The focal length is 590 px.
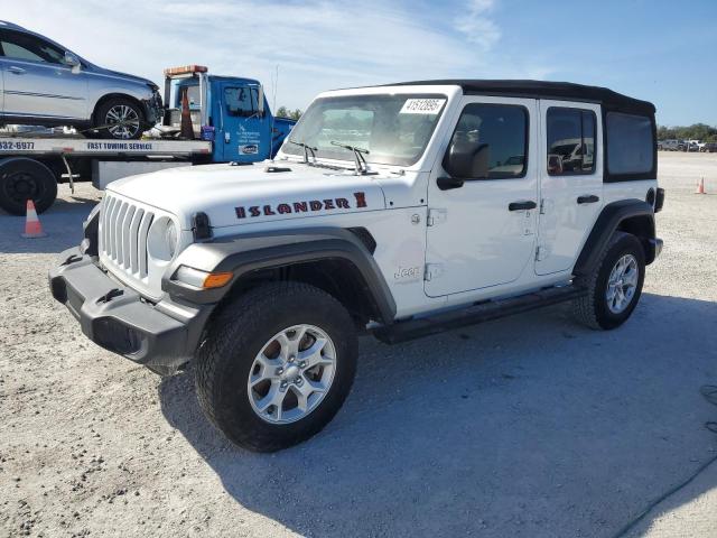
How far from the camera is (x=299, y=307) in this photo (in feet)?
9.71

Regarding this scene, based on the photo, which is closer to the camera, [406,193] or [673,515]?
[673,515]

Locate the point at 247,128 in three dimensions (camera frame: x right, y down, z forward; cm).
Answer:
(-219, -276, 1157)

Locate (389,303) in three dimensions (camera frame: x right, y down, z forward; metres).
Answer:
(0.18, 0.20, 3.42)

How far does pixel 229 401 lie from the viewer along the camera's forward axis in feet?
9.33

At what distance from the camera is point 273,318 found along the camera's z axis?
113 inches

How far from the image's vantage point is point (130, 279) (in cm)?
324

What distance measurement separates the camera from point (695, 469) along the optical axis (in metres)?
3.10

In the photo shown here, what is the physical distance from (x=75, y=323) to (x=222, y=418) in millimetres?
2510

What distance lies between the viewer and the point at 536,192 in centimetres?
418

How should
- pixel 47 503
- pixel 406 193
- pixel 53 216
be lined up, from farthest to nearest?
pixel 53 216
pixel 406 193
pixel 47 503

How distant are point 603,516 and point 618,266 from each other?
112 inches

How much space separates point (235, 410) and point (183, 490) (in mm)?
432

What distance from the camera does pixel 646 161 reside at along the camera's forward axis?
5.25 m

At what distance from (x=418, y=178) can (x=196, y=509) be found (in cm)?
211

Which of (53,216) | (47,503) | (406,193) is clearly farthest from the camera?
(53,216)

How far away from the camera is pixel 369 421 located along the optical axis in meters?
3.46

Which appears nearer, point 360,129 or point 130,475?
point 130,475

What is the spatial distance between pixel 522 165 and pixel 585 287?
1.29m

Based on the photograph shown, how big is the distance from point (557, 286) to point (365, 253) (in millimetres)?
2201

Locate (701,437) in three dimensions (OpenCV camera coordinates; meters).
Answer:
(2.00, 0.98, 3.42)

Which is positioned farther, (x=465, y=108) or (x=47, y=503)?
(x=465, y=108)

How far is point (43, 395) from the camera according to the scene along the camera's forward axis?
3.59 meters
